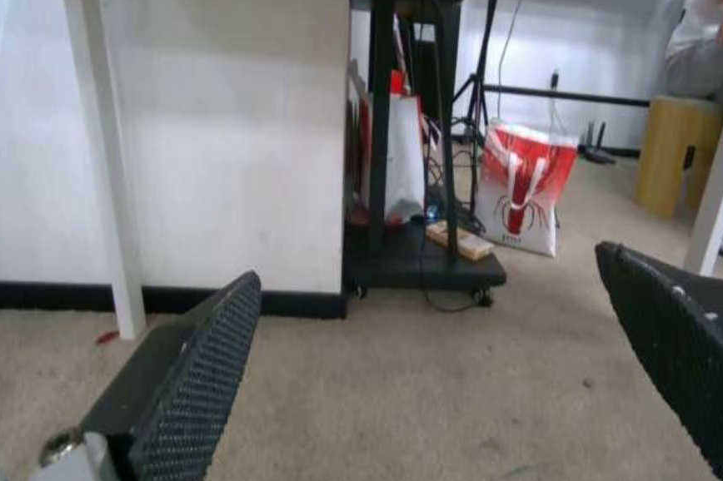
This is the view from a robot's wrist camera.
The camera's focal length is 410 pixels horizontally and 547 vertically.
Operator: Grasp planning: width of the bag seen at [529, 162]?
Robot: 0.25 m
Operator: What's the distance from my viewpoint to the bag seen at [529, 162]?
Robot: 1.30 m
